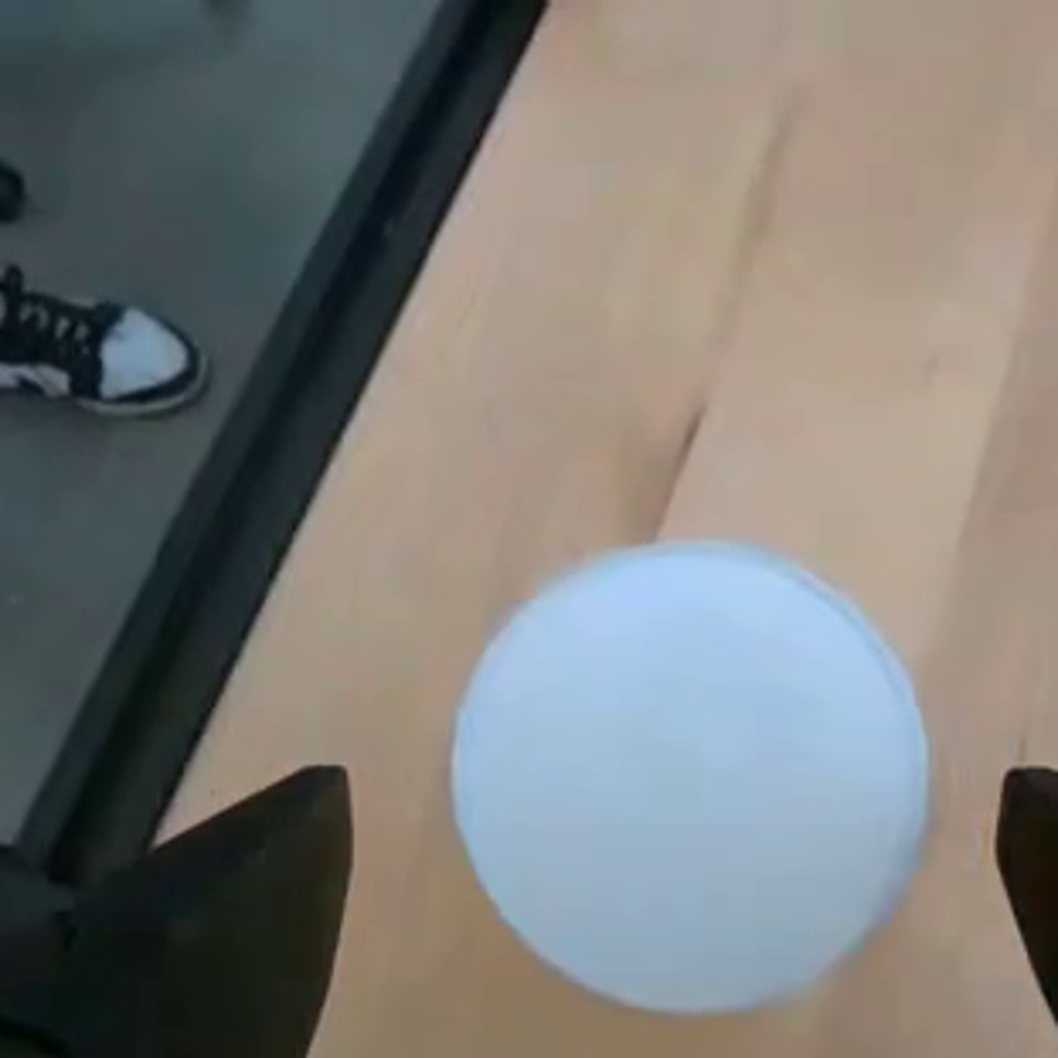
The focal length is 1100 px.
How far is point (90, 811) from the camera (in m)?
0.165
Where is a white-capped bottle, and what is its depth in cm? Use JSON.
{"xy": [692, 780], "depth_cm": 10.2}
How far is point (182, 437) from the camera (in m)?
1.097
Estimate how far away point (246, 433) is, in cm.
18.5
